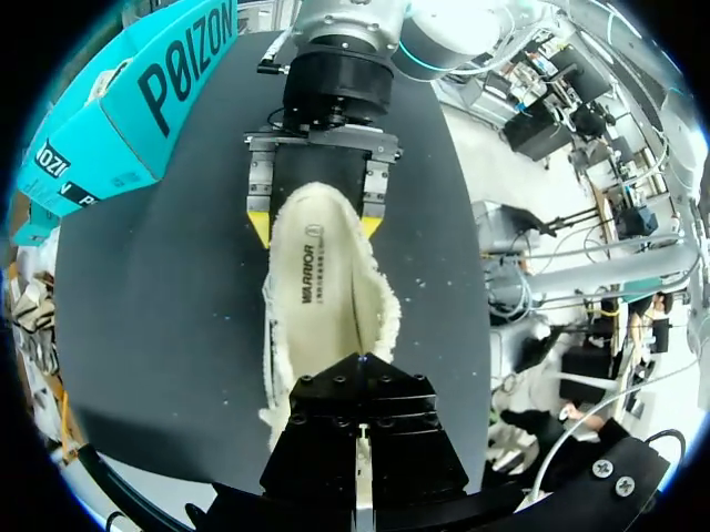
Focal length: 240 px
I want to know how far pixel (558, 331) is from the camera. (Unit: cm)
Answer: 75.2 cm.
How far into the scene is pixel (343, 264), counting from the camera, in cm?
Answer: 20.7 cm.
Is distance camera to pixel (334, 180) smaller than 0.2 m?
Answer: No.
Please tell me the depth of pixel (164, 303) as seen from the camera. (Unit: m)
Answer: 0.175 m.
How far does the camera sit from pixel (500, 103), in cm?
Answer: 123.3 cm.
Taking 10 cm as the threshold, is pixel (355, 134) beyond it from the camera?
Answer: Yes.
